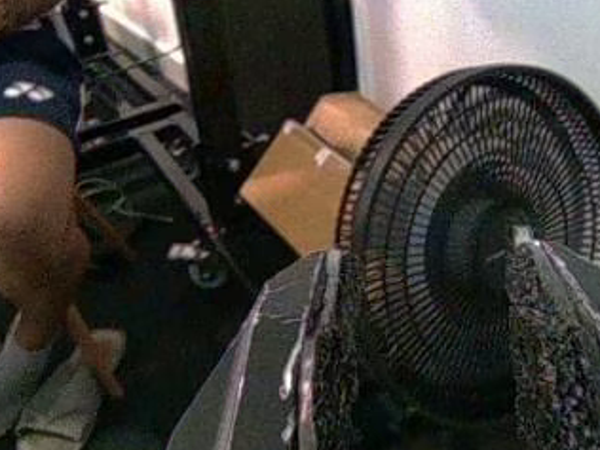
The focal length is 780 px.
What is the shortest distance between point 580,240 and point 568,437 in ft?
2.31

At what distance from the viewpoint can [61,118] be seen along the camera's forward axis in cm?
98.6

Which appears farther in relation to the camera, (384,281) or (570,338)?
(384,281)

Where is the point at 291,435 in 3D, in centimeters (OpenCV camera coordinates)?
(-0.1, 2.0, 7.5)

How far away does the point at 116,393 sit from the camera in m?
1.19

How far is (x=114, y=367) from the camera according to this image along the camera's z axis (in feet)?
4.05

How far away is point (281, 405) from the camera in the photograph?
0.08 metres

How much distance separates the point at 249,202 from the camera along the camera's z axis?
1.17m

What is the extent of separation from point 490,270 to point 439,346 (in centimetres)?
8.5

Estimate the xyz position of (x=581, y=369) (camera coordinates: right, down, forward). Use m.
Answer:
(0.028, 0.015, 0.078)

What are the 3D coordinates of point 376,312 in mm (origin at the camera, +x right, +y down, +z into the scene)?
(65, 73, 660)

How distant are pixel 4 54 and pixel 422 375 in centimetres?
69.8

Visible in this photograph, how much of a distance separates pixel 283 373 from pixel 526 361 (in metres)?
0.03

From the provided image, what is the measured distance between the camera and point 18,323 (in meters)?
1.10

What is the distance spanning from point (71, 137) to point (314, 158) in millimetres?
334

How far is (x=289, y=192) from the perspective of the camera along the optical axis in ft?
3.68

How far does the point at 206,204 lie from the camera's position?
1.32 m

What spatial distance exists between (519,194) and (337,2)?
0.63m

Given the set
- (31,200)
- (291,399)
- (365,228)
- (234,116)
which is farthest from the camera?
(234,116)

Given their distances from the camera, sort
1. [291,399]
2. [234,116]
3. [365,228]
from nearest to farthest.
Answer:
[291,399] → [365,228] → [234,116]

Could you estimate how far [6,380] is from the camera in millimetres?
1144

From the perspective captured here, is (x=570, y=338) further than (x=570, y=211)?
No
